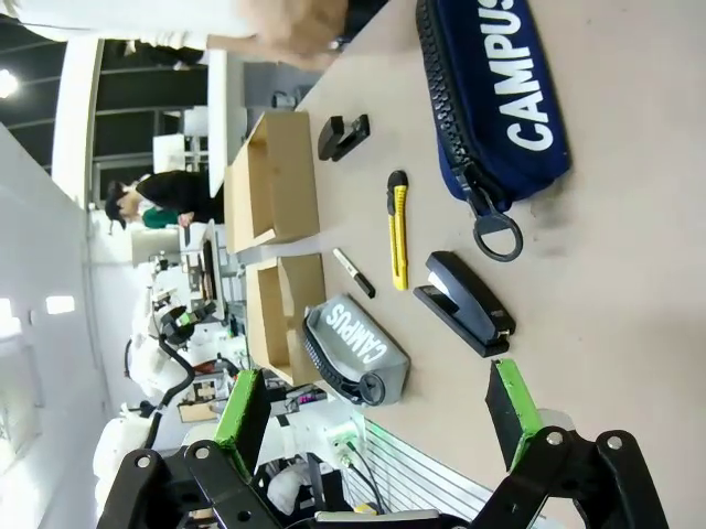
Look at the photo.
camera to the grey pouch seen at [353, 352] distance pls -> Approx. 550 mm
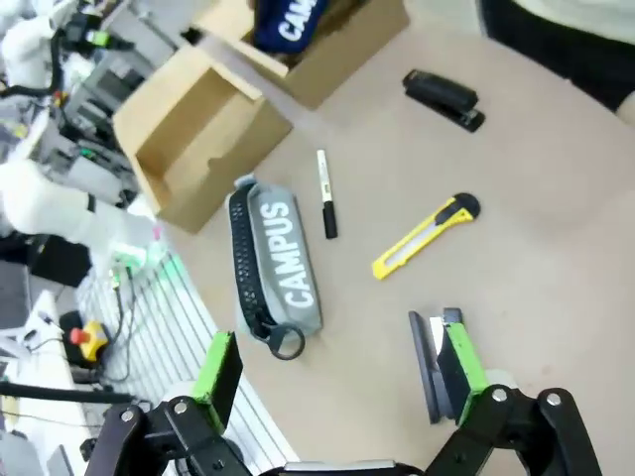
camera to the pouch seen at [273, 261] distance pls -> Approx. 437 mm
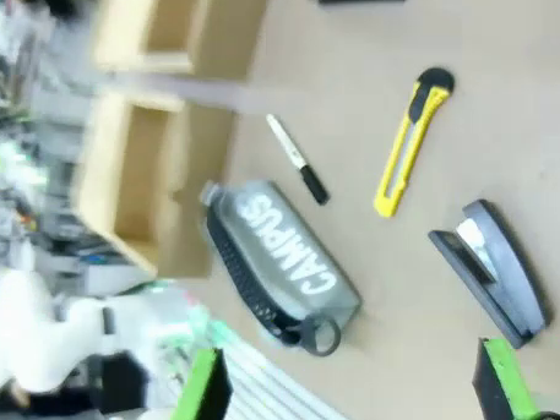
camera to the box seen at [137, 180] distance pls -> Approx. 727 mm
